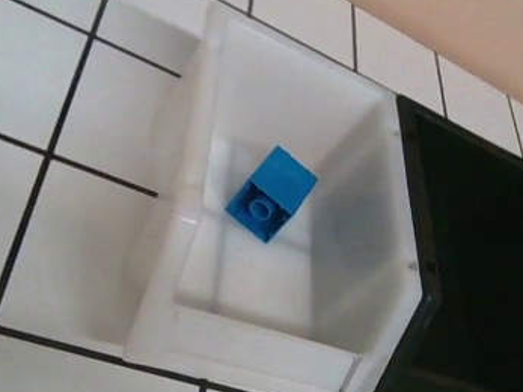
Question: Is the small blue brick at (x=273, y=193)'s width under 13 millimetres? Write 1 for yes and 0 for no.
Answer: 0

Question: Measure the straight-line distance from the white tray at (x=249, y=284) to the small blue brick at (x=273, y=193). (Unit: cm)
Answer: 5.1 centimetres

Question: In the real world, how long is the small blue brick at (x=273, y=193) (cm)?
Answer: 4.9 centimetres

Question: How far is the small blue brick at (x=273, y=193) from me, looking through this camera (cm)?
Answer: 32.6 centimetres

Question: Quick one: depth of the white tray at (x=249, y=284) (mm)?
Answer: 329 millimetres

